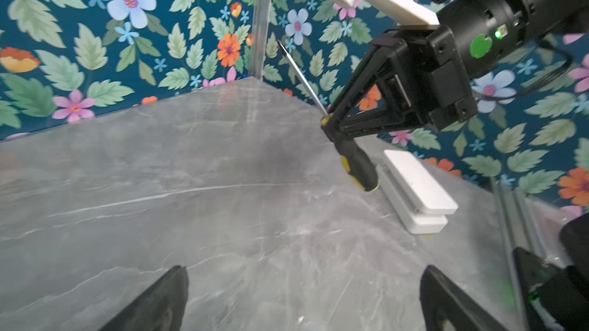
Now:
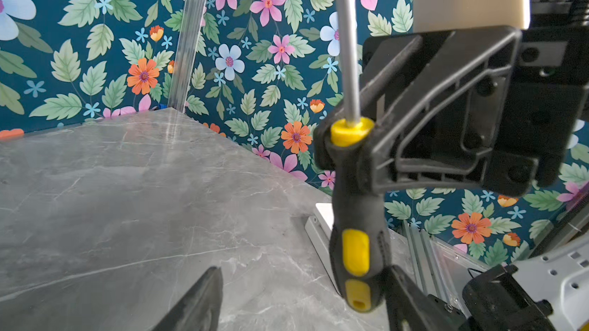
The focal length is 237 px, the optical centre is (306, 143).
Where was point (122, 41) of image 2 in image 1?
[211, 19]
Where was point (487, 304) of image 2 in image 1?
[586, 246]
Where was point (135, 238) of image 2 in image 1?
[233, 169]
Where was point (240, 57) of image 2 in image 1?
[307, 20]
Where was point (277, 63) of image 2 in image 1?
[342, 19]
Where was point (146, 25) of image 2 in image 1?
[228, 3]
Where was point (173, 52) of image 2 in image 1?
[250, 26]
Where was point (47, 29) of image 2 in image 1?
[163, 16]
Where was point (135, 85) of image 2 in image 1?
[224, 59]
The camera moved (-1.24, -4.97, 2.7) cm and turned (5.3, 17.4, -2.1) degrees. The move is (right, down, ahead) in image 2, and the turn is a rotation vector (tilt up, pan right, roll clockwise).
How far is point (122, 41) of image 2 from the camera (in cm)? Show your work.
In image 1: (211, 19)
Lens distortion: small, but non-square pixels can throw off triangulation
Depth by eye ≈ 49.4 cm
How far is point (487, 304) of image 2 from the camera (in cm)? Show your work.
In image 1: (586, 246)
Lens distortion: small, but non-square pixels can throw off triangulation
Depth by eye ≈ 28.6 cm
